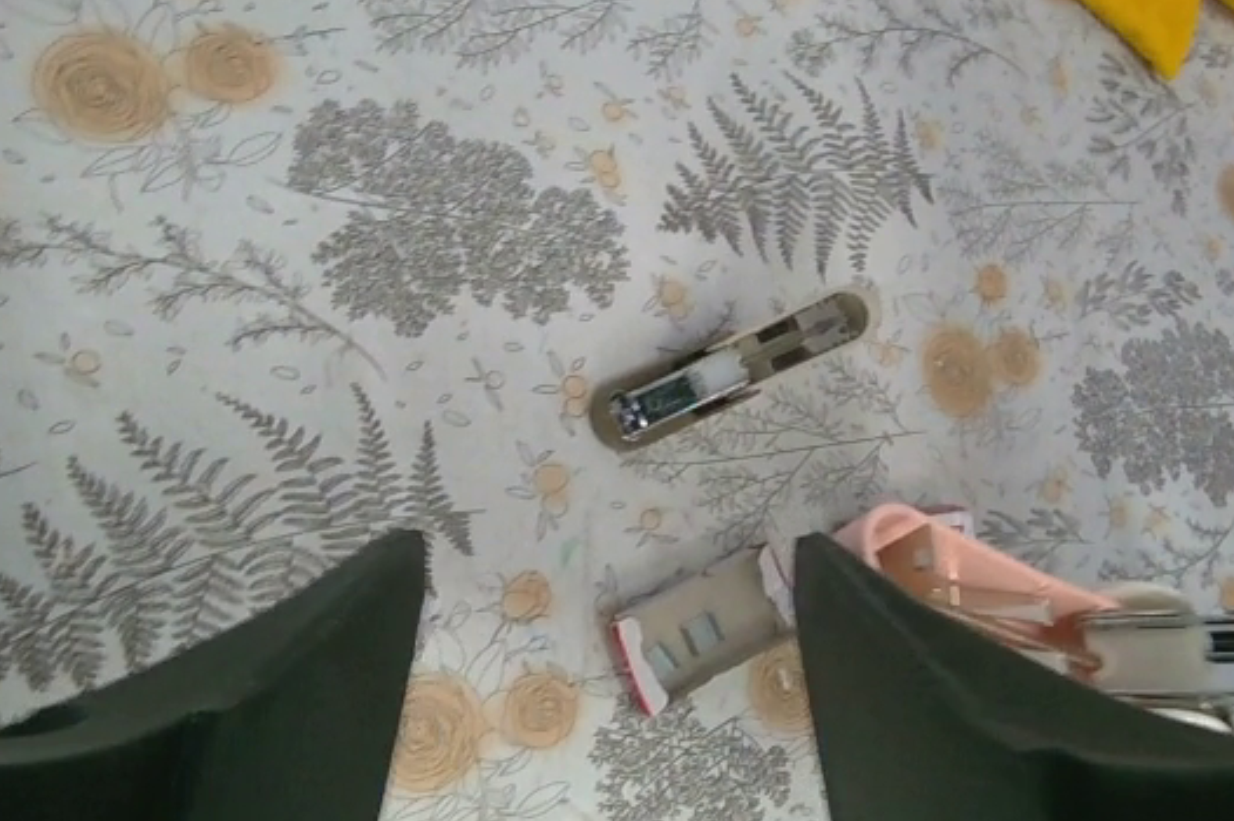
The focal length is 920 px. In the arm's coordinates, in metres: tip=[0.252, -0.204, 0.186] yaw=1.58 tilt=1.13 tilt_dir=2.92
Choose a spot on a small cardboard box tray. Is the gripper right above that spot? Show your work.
Small cardboard box tray: pixel (697, 625)
Where the gripper would land: (383, 589)
Gap right in the image ~ 0.118 m
Gap up in the image ~ -0.012 m
Image right, in the arm's axes = (cos(yaw), sin(yaw)) = (cos(1.58), sin(1.58)) = (-0.009, 1.000)
Image up, in the arm's axes = (-sin(yaw), cos(yaw)) = (-1.000, -0.009)
Move = gap right * image right + gap up * image up = 0.118 * (-0.009, 1.000) + (-0.012) * (-1.000, -0.009) = (0.011, 0.118) m
New position = tip + move = (0.252, -0.204) + (0.011, 0.118) = (0.263, -0.086) m
Length of the move = sqrt(0.011**2 + 0.118**2) = 0.119 m
Lined up (within 0.02 m)? 0.119 >= 0.02, so no
